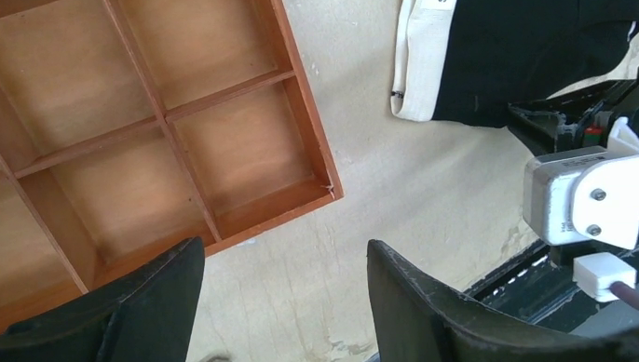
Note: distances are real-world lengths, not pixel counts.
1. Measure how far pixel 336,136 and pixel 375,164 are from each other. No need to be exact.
4 centimeters
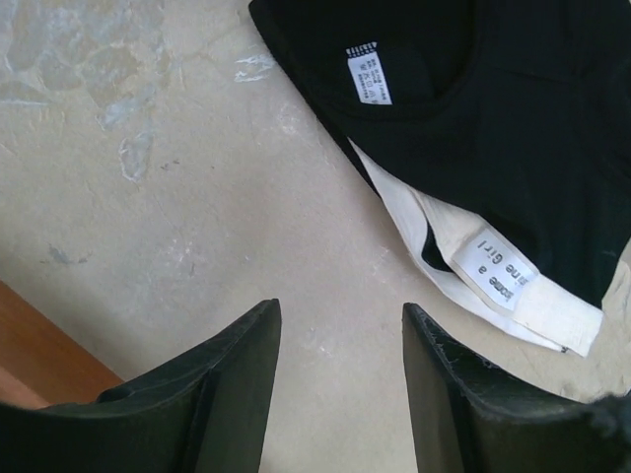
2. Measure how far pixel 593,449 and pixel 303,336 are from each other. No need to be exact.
23 centimeters
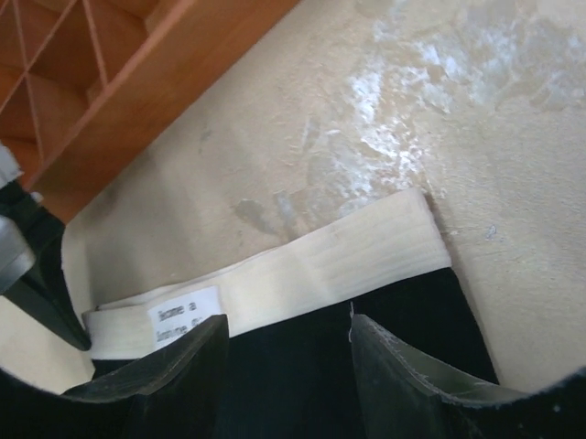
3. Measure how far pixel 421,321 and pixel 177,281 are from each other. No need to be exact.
16 centimeters
